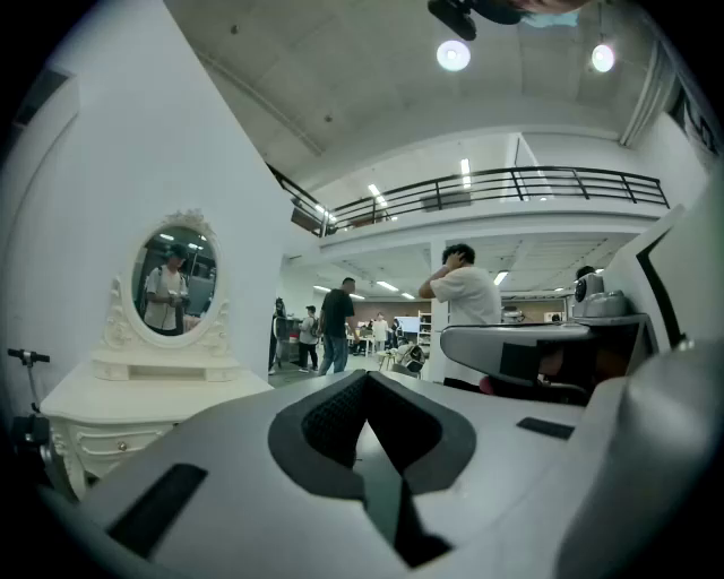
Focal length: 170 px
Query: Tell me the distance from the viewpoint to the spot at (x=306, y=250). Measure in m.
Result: roughly 3.445 metres
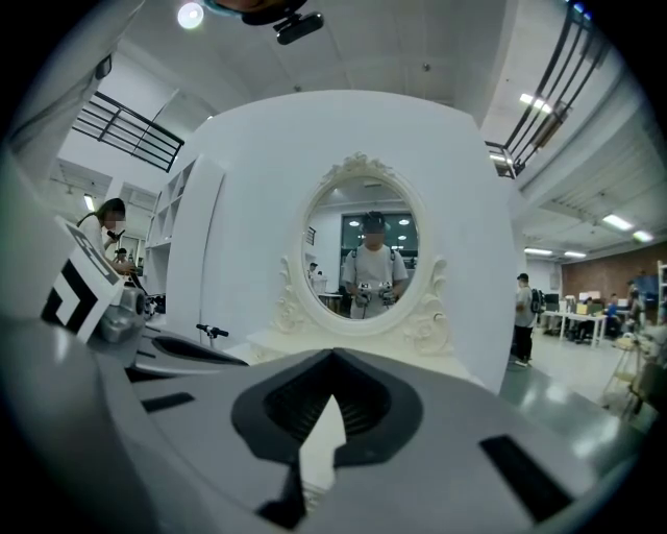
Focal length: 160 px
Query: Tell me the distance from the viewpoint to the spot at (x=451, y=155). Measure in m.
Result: roughly 0.499 metres
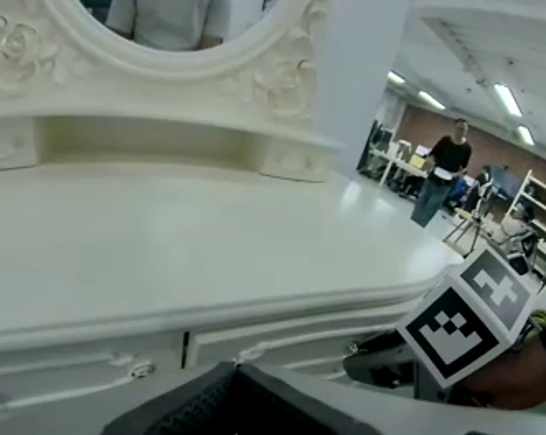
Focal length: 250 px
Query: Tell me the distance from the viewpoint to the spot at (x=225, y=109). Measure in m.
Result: roughly 0.483 metres
